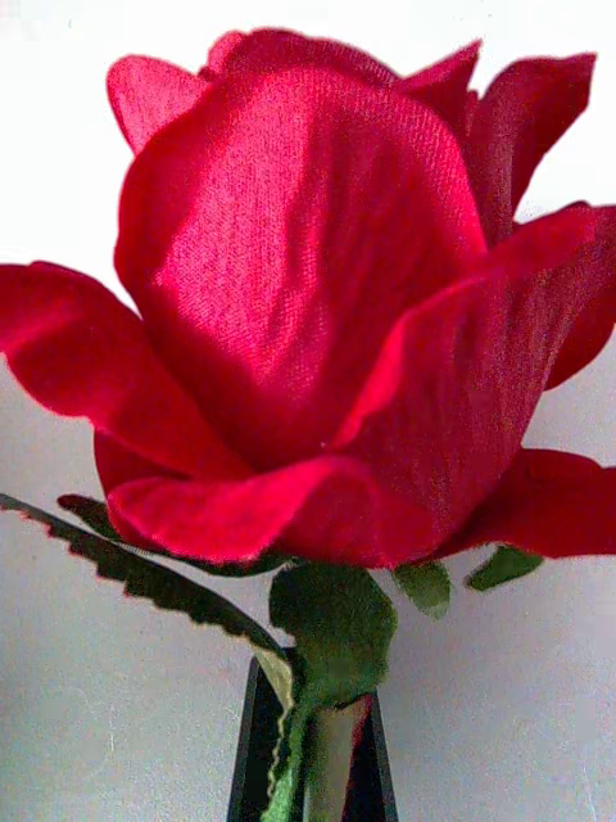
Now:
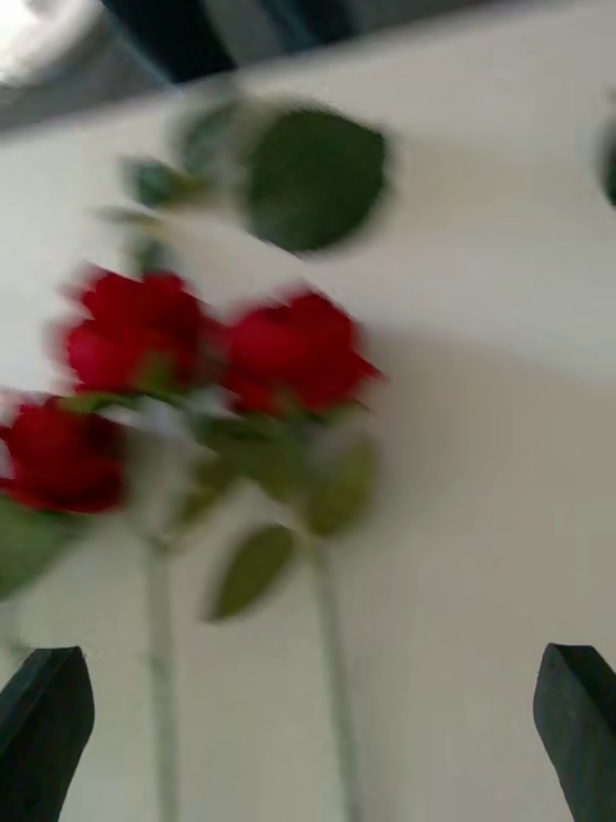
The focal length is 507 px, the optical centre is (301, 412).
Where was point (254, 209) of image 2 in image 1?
out of view
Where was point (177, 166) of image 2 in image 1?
out of view
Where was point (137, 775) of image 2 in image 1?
out of view
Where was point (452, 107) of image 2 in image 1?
out of view
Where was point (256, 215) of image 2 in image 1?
out of view
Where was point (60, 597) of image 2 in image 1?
out of view
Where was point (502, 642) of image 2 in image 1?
out of view
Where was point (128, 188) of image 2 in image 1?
out of view
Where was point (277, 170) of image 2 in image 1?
out of view
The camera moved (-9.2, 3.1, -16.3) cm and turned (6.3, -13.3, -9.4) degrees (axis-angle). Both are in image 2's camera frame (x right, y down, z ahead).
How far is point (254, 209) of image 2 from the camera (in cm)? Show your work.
Same point in image 1: out of view, so can't triangulate
Depth by eye ≈ 31.5 cm
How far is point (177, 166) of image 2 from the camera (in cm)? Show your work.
Same point in image 1: out of view, so can't triangulate
Depth by eye ≈ 34.9 cm
